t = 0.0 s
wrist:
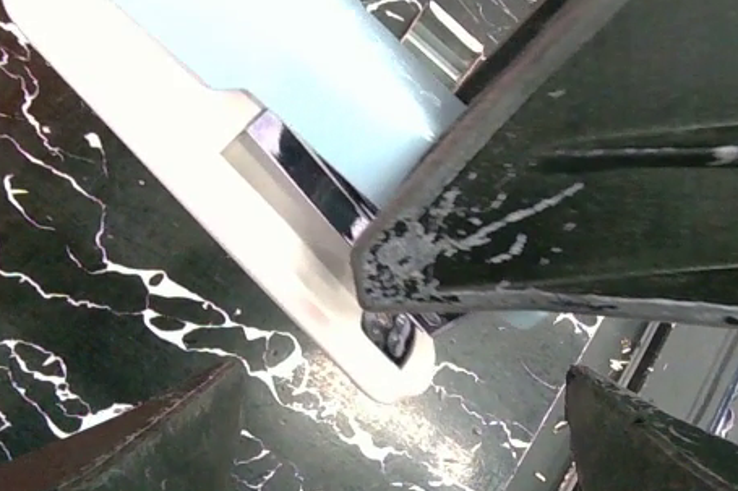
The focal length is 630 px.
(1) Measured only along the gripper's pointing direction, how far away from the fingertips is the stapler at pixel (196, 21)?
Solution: 0.011 meters
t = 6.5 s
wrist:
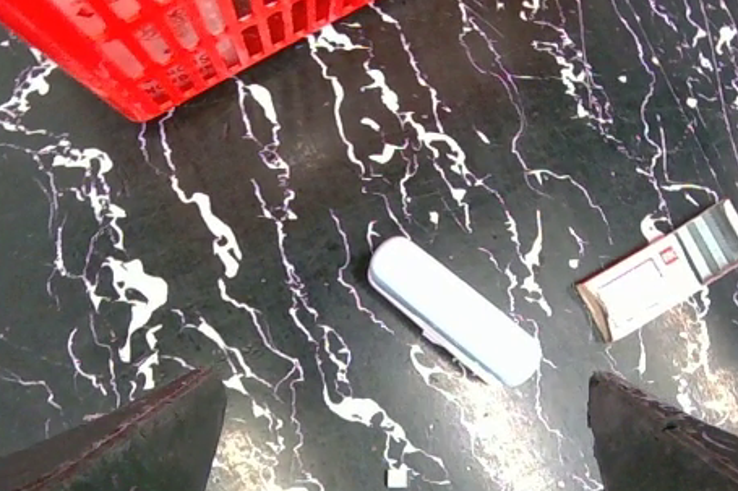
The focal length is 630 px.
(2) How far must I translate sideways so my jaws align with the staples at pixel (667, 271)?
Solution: Right: 0.158 meters
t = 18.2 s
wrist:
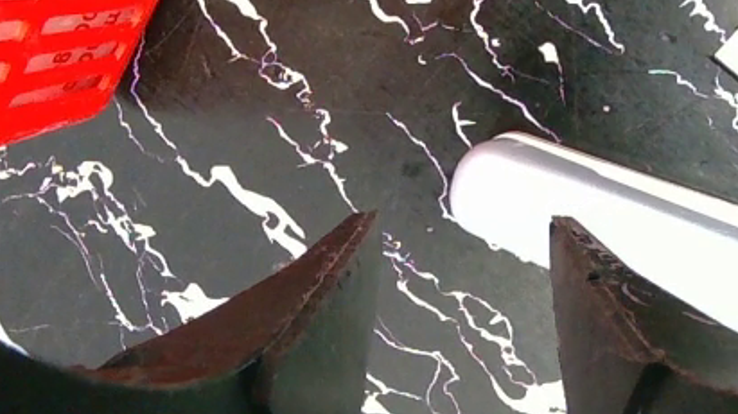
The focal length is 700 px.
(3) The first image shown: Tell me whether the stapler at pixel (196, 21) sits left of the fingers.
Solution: Yes
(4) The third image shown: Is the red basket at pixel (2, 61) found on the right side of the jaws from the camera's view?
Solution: No
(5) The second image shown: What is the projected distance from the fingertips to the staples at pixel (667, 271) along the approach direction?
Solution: 0.181 meters
